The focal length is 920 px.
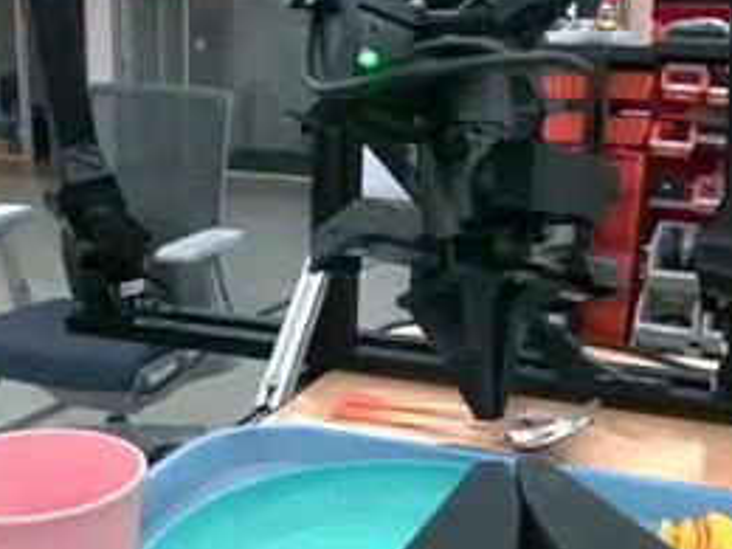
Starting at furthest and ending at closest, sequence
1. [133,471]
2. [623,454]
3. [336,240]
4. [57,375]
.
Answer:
1. [57,375]
2. [623,454]
3. [336,240]
4. [133,471]

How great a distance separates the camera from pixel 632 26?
2.47 metres

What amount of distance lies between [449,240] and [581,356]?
324 millimetres

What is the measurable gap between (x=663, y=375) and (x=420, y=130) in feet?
1.22

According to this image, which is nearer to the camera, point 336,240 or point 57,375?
point 336,240

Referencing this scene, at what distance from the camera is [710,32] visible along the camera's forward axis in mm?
2306

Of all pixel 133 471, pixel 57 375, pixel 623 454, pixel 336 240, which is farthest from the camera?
pixel 57 375

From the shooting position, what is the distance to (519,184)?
1.494ft

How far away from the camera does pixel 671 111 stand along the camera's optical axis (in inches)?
91.97

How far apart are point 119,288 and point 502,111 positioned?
0.52 m

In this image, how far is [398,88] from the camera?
48.3 centimetres

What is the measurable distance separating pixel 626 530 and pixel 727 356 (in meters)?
0.69

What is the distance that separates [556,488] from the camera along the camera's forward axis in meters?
0.09

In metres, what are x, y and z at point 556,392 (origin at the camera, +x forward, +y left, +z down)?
(0.738, -0.157, 0.097)

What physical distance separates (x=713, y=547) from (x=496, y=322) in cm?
16.6

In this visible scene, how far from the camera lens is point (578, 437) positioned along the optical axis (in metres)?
0.66

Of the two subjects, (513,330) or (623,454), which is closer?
(513,330)

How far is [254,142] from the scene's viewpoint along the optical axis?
192.94 inches

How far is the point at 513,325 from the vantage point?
1.580 feet

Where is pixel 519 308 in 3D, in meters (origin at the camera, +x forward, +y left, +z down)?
(0.486, -0.083, 0.018)

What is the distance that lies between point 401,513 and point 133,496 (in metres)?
0.20

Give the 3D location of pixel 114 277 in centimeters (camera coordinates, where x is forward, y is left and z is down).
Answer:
(88.7, 23.8, 0.4)
